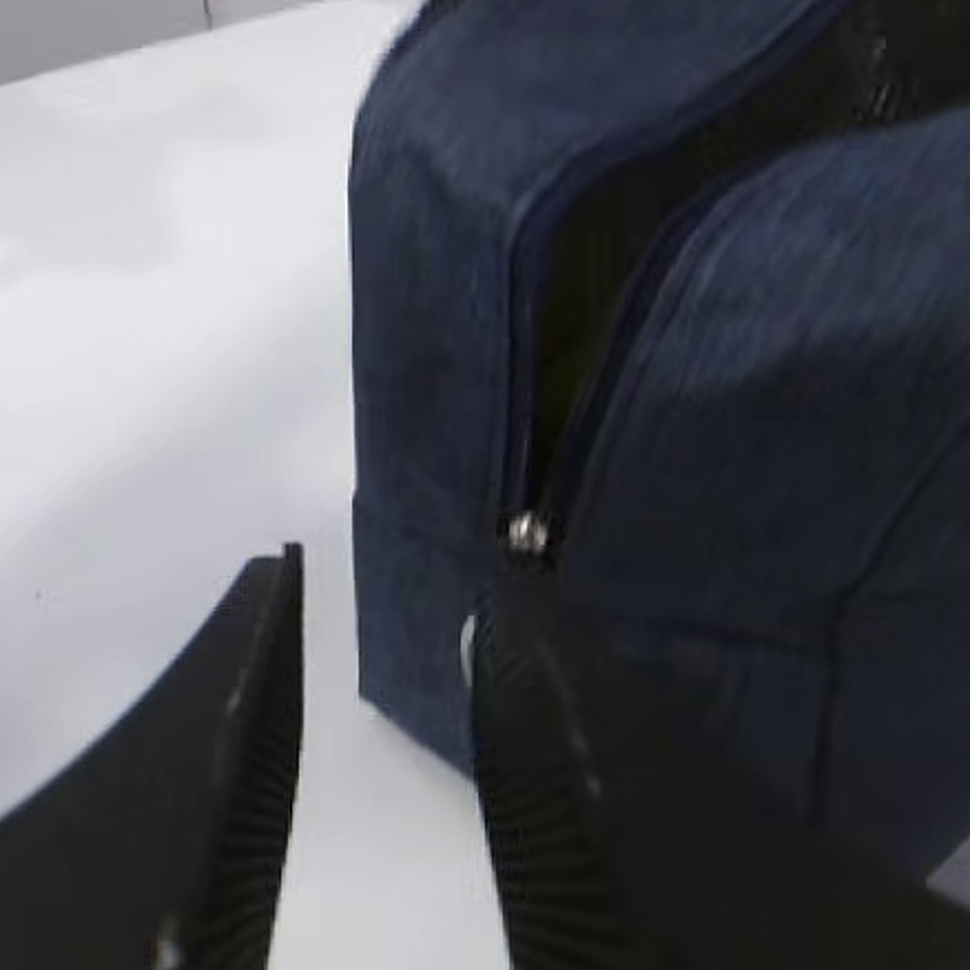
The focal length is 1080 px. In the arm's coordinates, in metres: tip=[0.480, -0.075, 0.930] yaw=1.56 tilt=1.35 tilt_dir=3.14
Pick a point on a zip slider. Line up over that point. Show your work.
Zip slider: pixel (528, 534)
Going straight down, the gripper lands: below the picture
Error right in the picture ≈ 0.026 m
Error up in the picture ≈ 0.058 m
Picture right, in the arm's axes = (cos(yaw), sin(yaw)) = (cos(1.56), sin(1.56)) = (0.011, 1.000)
Picture up, in the arm's axes = (-sin(yaw), cos(yaw)) = (-1.000, 0.011)
Move = error right · picture right + error up · picture up = 0.026 · (0.011, 1.000) + 0.058 · (-1.000, 0.011) = (-0.058, 0.027) m
New position = tip + move = (0.480, -0.075) + (-0.058, 0.027) = (0.422, -0.048) m
Distance to move = √((-0.058)² + 0.027²) = 0.064 m
Lined up already (within 0.02 m)? 0.064 ≥ 0.02, so no
